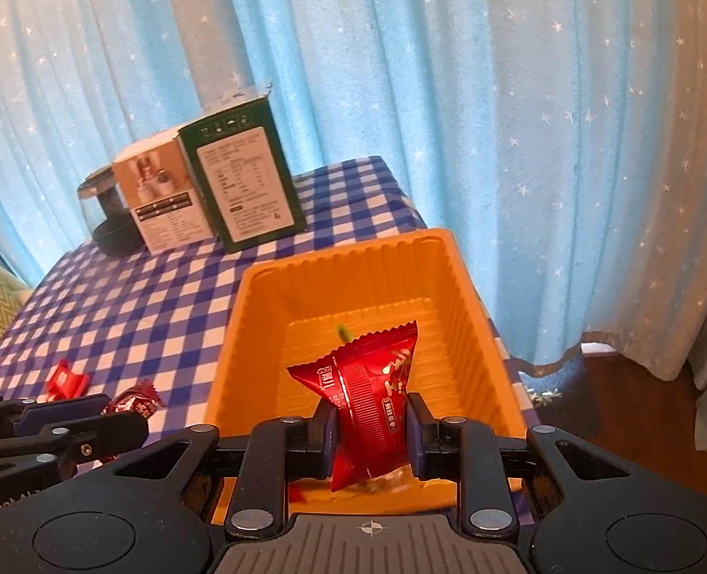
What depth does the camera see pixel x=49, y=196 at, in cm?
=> roughly 98.1 cm
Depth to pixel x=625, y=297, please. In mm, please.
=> roughly 994 mm
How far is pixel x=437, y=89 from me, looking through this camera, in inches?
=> roughly 28.9 in
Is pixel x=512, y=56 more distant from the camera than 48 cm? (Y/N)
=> Y
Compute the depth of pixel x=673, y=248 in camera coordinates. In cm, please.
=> roughly 81.4 cm
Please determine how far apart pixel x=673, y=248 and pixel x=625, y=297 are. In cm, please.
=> roughly 22.7 cm
